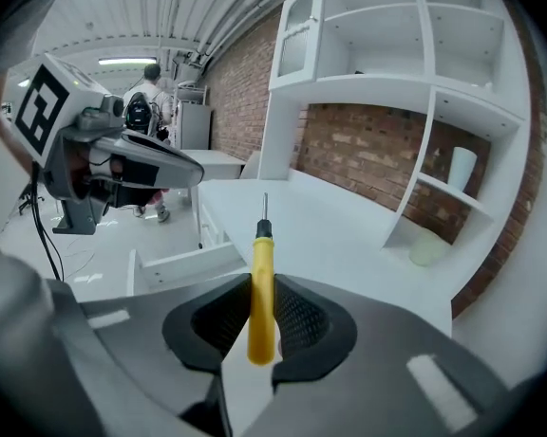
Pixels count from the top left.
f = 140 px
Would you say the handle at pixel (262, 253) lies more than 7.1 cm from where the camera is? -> yes
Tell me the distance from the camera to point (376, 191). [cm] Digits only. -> 63.5
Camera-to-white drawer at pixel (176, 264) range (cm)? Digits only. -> 31.2
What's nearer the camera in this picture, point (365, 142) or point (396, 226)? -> point (396, 226)
